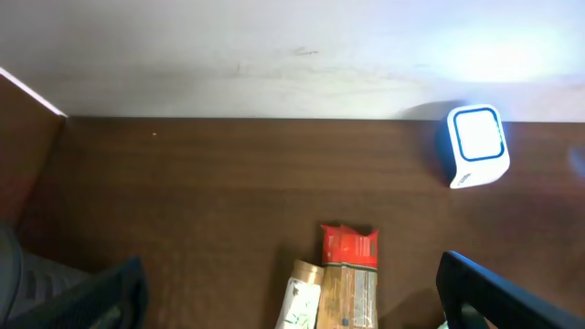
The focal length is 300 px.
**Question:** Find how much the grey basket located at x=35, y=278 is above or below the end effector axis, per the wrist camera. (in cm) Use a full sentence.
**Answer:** In the gripper's frame, the grey basket sits relative to its pointing line, up or down, at 13.5 cm down.

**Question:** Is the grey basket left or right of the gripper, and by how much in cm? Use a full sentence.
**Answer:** The lateral shift required before the jaws line up with the grey basket is 23.1 cm left.

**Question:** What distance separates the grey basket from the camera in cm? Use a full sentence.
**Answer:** The distance between the lens and the grey basket is 26.4 cm.

